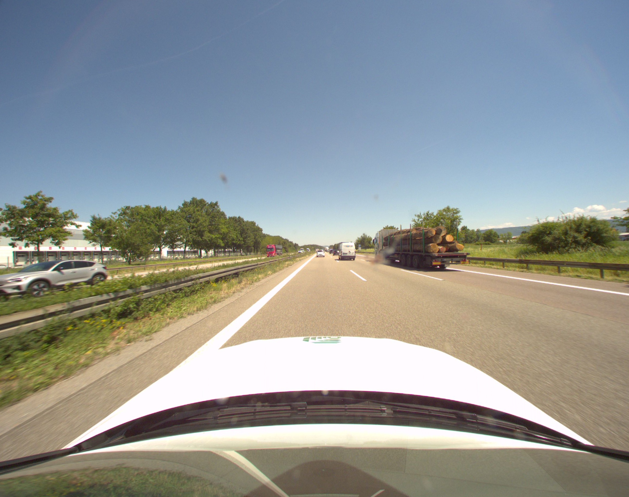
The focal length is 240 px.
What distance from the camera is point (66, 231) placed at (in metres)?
34.4

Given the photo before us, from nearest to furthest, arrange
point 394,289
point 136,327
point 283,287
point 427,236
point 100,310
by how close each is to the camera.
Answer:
1. point 100,310
2. point 136,327
3. point 394,289
4. point 283,287
5. point 427,236

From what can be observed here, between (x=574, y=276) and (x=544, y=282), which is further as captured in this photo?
(x=574, y=276)

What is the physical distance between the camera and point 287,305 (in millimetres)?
6395

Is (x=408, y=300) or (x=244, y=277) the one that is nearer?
(x=408, y=300)

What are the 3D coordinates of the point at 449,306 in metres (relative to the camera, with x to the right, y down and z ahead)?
(3.43, 1.54, 6.20)

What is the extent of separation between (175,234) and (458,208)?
6075 cm

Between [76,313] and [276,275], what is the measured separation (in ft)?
35.4

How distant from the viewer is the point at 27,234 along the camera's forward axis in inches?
1216

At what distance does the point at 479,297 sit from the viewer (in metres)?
7.30

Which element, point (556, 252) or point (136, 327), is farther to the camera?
point (556, 252)

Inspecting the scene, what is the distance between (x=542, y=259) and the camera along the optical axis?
55.4 feet

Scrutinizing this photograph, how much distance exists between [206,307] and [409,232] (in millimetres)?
18066

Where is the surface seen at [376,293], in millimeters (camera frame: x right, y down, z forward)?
(1968, 1569, 8070)

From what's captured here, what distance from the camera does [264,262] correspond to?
17.8 m

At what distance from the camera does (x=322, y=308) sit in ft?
20.3

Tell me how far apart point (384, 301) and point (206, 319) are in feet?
15.4

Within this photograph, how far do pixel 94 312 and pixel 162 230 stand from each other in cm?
6143

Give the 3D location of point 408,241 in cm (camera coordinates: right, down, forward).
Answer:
(778, -53, 2053)

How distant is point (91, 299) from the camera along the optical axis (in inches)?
172

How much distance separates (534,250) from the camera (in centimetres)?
2068

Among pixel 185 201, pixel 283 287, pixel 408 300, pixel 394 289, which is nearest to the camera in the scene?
pixel 408 300

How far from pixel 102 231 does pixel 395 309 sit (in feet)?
181
